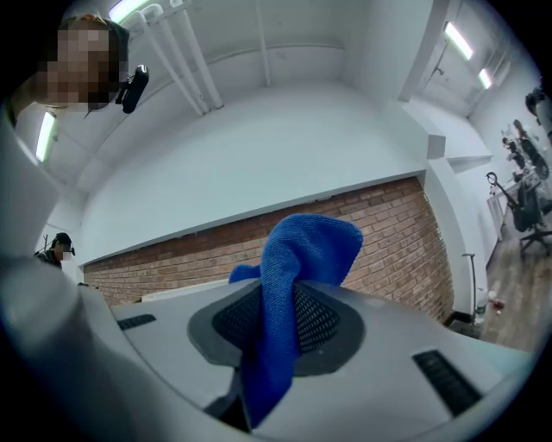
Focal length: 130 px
> Which is the closer of the two, the spot at (228,101) or the cloth seen at (307,246)?
The cloth seen at (307,246).
> Depth to the spot at (392,240), please. Round it.
0.72 metres or so.
